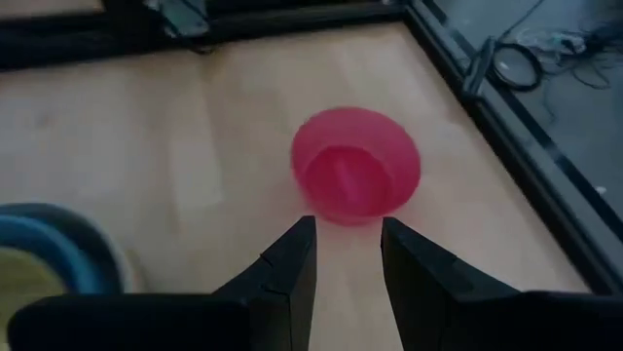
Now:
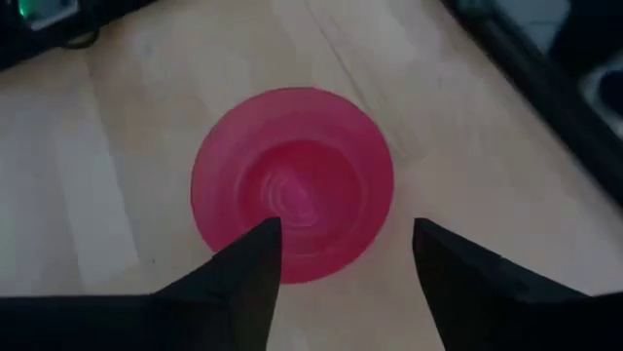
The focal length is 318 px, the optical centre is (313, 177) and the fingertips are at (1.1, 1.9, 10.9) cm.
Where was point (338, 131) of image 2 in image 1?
[382, 142]
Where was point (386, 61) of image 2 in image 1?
[409, 113]
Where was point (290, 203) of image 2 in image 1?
[341, 184]
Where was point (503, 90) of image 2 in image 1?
[483, 148]
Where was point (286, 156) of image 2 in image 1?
[344, 152]
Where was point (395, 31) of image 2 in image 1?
[416, 96]
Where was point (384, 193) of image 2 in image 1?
[408, 191]
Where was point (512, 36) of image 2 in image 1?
[493, 116]
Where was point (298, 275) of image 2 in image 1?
[347, 221]
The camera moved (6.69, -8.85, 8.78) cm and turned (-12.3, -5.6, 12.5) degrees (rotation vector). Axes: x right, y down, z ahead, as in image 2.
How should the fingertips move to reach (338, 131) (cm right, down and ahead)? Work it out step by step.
Same point in image 1: (382, 142)
Lens distortion: small
Corrected for the turn = (382, 142) rotated by (12.3, 5.6, -12.5) degrees = (402, 49)
Disparity in y = 49 - 131 = -82 px
Pixels from centre = 49 - 177 = -128 px
Depth = (focal length * move down - pixels from centre * move ahead) / disparity = (318 * (-8.85) - (-128) * 8.78) / (-82) = (-2814.3 - (-1123.84)) / (-82) = -1690.46 / (-82) = 20.6 cm
Right of the camera = (x - centre x) * depth / focal length = (338 - 313) * 20.6 / 318 = 1.6 cm
Down from the camera = (y - centre y) * depth / focal length = (131 - 177) * 20.6 / 318 = -3.0 cm
From the fingertips = (right, down, depth) - fingertips = (1.6, -3.0, 20.6) - (1.1, 1.9, 10.9) = (0.5, -4.9, 9.7) cm
Would closing now pinch that exact spot? no
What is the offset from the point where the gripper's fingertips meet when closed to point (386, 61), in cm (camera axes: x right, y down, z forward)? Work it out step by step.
Same point in image 1: (409, 113)
Lens distortion: small
Corrected for the turn = (409, 113) rotated by (12.3, 5.6, -12.5) degrees = (427, 8)
Disparity in y = 8 - 61 = -53 px
Pixels from centre = 8 - 177 = -169 px
Depth = (focal length * move down - pixels from centre * move ahead) / disparity = (318 * (-8.85) - (-169) * 8.78) / (-53) = (-2814.3 - (-1483.82)) / (-53) = -1330.48 / (-53) = 25.1 cm
Right of the camera = (x - centre x) * depth / focal length = (386 - 313) * 25.1 / 318 = 5.8 cm
Down from the camera = (y - centre y) * depth / focal length = (61 - 177) * 25.1 / 318 = -9.2 cm
From the fingertips = (right, down, depth) - fingertips = (5.8, -9.2, 25.1) - (1.1, 1.9, 10.9) = (4.7, -11.1, 14.2) cm
Would closing now pinch that exact spot? no
